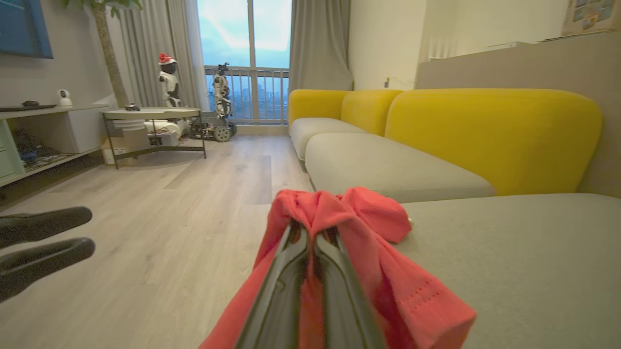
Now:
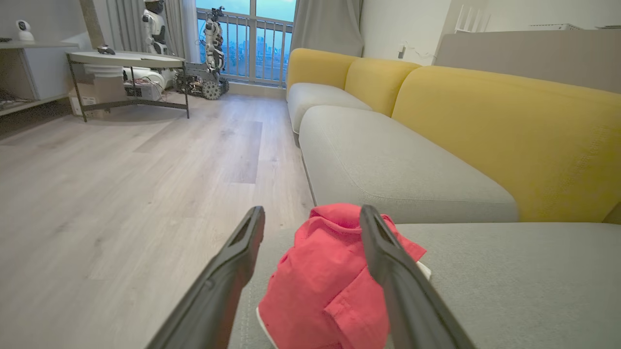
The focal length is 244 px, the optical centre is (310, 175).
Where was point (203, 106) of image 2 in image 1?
[216, 148]
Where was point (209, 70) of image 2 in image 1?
[219, 116]
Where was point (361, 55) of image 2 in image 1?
[351, 89]
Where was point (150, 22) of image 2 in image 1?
[166, 81]
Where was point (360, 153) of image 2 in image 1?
[358, 162]
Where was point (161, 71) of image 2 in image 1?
[176, 122]
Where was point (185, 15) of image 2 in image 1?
[194, 72]
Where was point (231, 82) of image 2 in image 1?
[238, 125]
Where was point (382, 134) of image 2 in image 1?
[376, 148]
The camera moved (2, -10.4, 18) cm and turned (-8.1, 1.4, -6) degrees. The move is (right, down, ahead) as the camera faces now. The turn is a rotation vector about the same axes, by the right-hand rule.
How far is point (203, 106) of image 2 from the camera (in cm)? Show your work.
In image 1: (216, 148)
Lens distortion: small
With the camera's turn undone = (216, 148) rotated by (8.1, -1.4, 6) degrees = (212, 101)
Disparity in x = 212 - 203 = 9 px, too small to triangulate
Depth ≈ 253.3 cm
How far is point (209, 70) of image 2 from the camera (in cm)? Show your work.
In image 1: (219, 116)
Lens distortion: small
With the camera's turn undone = (219, 116) rotated by (8.1, -1.4, 6) degrees = (216, 67)
Disparity in x = 216 - 209 = 7 px, too small to triangulate
Depth ≈ 284.4 cm
